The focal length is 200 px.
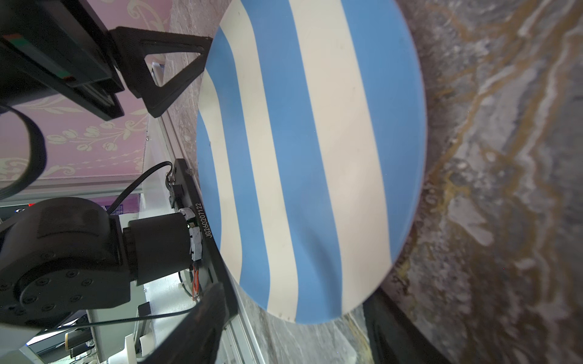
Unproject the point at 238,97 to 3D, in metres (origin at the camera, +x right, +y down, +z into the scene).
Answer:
(-0.042, -0.058, 0.158)

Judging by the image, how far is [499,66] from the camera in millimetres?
62

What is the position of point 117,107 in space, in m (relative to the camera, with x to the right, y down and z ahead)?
(-0.135, -0.050, 0.157)

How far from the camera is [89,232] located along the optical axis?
0.166 metres

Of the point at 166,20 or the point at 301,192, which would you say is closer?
the point at 301,192

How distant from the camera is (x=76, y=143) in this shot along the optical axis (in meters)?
0.400

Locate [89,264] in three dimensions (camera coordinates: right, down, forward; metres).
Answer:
(-0.159, 0.063, 0.159)

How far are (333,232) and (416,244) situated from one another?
36 millimetres

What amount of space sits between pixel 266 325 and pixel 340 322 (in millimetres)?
79

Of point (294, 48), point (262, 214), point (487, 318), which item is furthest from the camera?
point (262, 214)

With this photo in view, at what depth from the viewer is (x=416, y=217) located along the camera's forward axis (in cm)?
8.1

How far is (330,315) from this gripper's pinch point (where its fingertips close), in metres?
0.030

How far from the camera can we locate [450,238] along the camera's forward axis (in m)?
0.074

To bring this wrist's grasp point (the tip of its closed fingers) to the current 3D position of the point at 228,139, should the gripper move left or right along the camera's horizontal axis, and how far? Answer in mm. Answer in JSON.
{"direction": "left", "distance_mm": 55}

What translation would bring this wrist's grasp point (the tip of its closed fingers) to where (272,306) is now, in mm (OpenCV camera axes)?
(-13, 33, 46)

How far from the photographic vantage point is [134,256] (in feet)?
0.638

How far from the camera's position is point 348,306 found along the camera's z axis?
0.098 metres

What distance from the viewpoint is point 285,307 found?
132mm

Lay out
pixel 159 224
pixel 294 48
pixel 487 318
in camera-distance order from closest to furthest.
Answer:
pixel 487 318
pixel 294 48
pixel 159 224

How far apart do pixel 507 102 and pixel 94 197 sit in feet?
2.161

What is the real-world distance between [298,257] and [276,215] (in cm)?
2.9

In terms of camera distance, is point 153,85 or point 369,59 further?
point 153,85

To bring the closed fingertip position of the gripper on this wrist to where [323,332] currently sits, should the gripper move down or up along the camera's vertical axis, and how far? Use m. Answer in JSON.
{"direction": "down", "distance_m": 0.035}

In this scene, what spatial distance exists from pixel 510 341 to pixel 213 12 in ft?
0.885

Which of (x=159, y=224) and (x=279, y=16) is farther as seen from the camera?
(x=159, y=224)

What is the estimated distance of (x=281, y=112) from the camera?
0.122 m

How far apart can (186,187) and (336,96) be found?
0.225 meters
